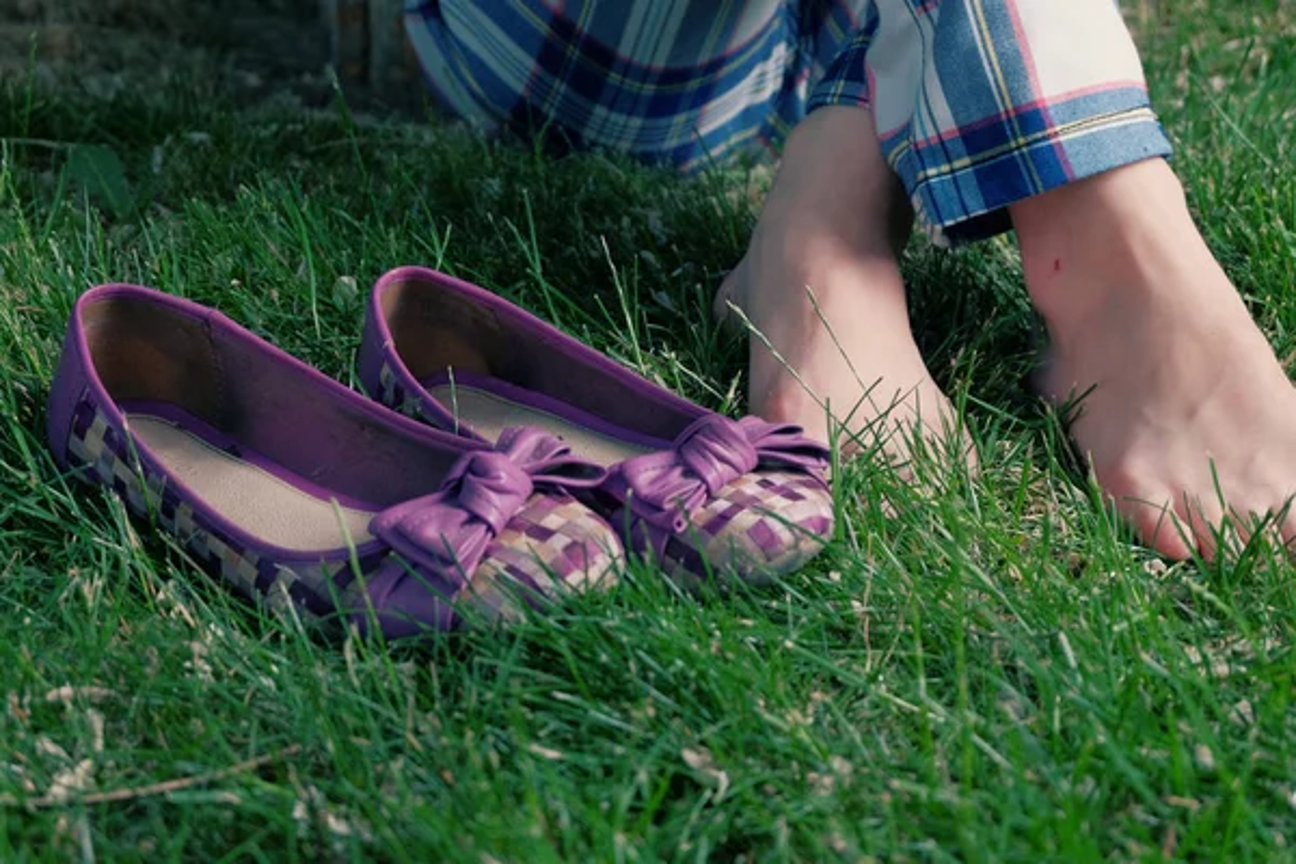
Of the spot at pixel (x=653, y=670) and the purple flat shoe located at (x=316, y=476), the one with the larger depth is the purple flat shoe located at (x=316, y=476).
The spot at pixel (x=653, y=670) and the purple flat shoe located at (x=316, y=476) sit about 8.1 in from each other.
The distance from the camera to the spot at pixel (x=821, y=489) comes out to 31.6 in.
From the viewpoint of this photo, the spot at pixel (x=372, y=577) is 30.1 in away.
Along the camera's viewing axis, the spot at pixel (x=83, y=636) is 29.1 in out.
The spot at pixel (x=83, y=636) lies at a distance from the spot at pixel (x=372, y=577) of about 3.8 in.
